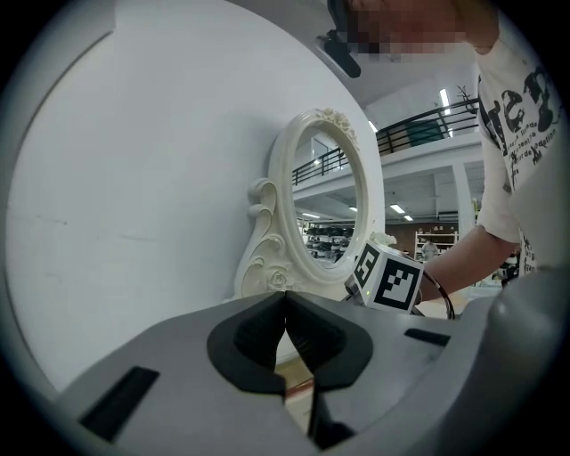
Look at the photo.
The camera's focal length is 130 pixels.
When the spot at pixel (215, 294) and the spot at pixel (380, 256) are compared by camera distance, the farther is the spot at pixel (215, 294).
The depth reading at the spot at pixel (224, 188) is 31.6 centimetres.
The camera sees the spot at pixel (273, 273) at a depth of 30.7 centimetres.
